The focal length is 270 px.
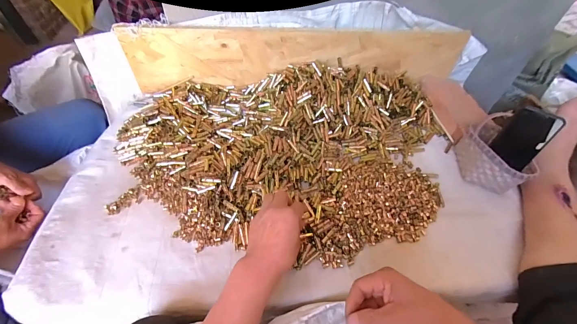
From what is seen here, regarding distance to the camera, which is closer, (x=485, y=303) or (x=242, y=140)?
(x=485, y=303)

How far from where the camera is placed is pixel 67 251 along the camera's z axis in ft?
1.59

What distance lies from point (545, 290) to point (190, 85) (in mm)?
861

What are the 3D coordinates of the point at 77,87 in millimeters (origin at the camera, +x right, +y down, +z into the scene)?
(-717, -252, 907)

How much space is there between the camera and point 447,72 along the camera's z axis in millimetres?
779

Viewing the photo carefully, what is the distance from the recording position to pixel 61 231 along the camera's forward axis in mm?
509

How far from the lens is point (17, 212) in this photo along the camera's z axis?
0.53 meters

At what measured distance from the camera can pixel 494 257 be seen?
1.537 ft

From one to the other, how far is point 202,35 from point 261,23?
15.0 centimetres

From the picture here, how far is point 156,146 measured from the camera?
630 millimetres

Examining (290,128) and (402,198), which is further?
(290,128)

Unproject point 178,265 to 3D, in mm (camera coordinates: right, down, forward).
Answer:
(-195, 183, 474)

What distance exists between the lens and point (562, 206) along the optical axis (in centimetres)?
49.2

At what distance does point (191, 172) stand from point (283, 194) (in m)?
0.23

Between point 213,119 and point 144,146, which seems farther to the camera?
point 213,119

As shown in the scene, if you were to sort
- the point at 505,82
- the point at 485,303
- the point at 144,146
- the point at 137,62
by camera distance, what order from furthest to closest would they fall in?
the point at 505,82 > the point at 137,62 > the point at 144,146 > the point at 485,303

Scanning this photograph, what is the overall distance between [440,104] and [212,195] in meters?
0.63

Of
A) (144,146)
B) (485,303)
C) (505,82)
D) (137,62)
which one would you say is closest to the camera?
(485,303)

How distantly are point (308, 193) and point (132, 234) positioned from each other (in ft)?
1.18

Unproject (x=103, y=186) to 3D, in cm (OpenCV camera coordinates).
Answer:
(-40.4, 5.3, 58.2)

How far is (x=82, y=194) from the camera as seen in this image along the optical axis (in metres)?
0.56

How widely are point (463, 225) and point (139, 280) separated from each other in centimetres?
59.9

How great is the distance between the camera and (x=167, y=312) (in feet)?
1.36
